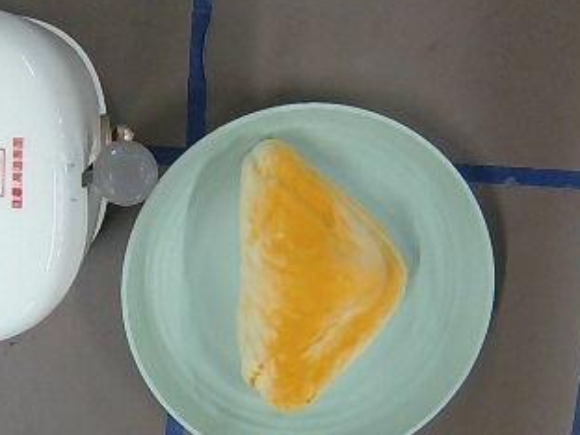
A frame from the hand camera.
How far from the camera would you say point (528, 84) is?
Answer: Approx. 0.486 m
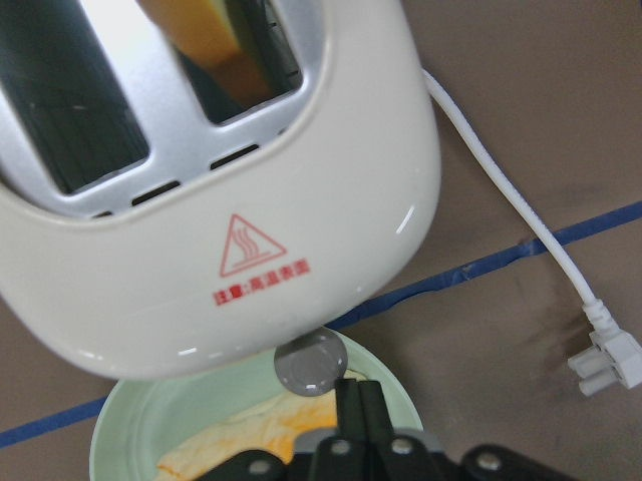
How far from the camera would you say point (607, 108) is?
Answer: Approx. 0.268 m
